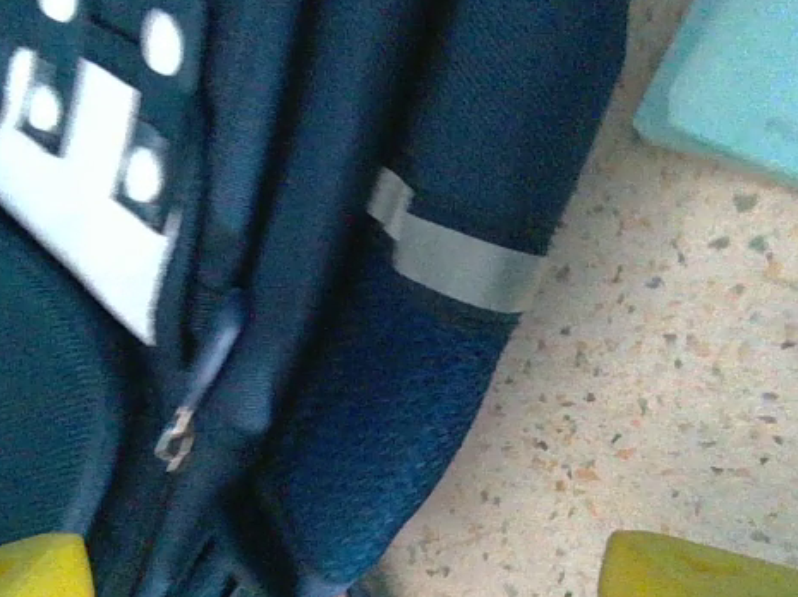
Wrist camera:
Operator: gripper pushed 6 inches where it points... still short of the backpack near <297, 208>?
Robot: No.
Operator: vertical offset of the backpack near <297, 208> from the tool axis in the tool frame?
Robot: 1.2 inches up.
